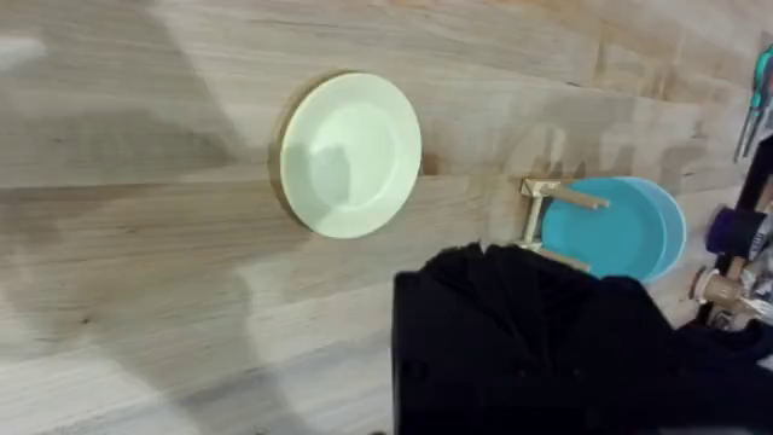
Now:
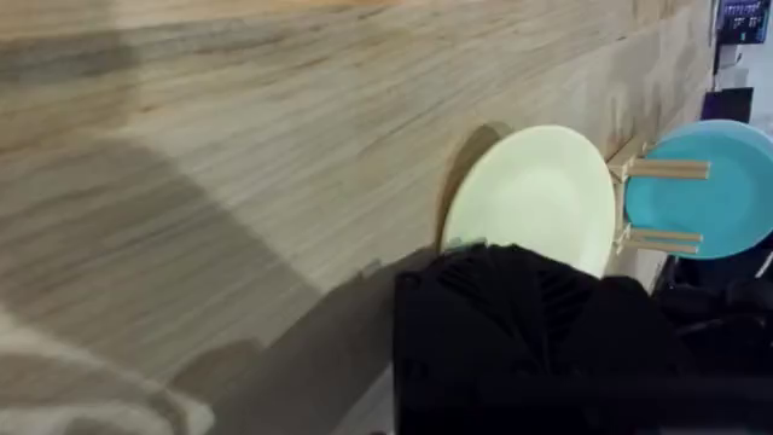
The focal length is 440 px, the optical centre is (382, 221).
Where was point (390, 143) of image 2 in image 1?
[278, 28]
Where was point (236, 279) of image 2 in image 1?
[136, 39]
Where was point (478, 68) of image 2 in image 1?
[378, 22]
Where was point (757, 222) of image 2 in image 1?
[639, 268]
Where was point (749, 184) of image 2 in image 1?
[639, 231]
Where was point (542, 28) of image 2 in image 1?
[461, 27]
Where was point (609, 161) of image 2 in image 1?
[531, 178]
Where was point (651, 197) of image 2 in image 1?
[563, 224]
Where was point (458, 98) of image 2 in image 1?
[351, 32]
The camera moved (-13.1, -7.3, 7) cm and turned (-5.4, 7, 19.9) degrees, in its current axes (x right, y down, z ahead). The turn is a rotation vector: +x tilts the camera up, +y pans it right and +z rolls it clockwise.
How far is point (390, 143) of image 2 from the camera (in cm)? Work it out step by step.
Match in image 1: (278, 28)
Lens distortion: small
Without the rotation = (278, 28) rotated by (5.4, -7, -19.9) degrees = (140, 28)
Disparity in x = 140 - 390 = -250 px
Pixels from centre = 140 - 382 = -242 px
Depth = (focal length * move right - pixels from centre * move ahead) / disparity = (440 * (-13.1) - (-242) * 7) / (-250) = (-5764 - (-1694)) / (-250) = -4070 / (-250) = 16.3 cm
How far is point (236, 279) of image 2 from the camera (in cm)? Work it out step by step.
Match in image 1: (136, 39)
Lens distortion: small
Without the rotation = (136, 39) rotated by (5.4, -7, -19.9) degrees = (-14, 89)
Disparity in x = -14 - 236 = -250 px
Pixels from centre = -14 - 382 = -396 px
Depth = (focal length * move right - pixels from centre * move ahead) / disparity = (440 * (-13.1) - (-396) * 7) / (-250) = (-5764 - (-2772)) / (-250) = -2992 / (-250) = 12.0 cm
